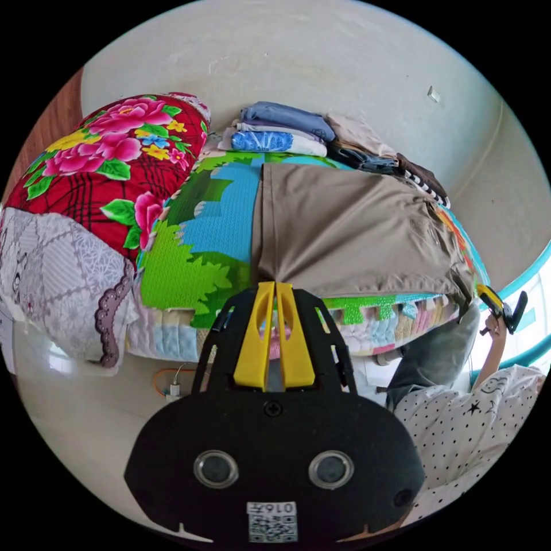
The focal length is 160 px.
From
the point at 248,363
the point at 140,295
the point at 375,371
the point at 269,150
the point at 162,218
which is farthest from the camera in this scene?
the point at 375,371

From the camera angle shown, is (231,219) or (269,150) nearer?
(231,219)

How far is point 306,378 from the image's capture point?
0.197ft

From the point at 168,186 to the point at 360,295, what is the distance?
0.483m

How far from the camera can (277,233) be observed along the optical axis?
0.318m

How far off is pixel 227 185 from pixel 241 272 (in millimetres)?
286

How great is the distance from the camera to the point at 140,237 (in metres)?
0.218

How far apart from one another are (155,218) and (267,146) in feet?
1.736

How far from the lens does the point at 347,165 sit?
610mm

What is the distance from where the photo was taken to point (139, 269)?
24.0 cm

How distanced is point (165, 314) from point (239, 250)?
176 mm

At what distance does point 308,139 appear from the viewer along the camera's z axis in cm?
54.0

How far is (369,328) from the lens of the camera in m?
0.288

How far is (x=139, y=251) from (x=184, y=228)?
0.106 metres

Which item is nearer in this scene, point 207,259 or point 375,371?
point 207,259

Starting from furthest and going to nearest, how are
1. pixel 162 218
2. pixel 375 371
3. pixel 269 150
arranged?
pixel 375 371, pixel 269 150, pixel 162 218

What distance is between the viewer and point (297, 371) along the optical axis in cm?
6.3

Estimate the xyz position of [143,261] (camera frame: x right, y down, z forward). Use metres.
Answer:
(-0.264, -0.037, 0.249)

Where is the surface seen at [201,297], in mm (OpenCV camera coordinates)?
(-127, 28, 245)

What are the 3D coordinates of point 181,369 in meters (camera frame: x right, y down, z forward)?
(-0.514, 0.467, 0.681)

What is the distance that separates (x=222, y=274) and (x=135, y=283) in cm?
18.1

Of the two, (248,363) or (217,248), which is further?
(217,248)

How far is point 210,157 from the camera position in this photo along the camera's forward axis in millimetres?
485
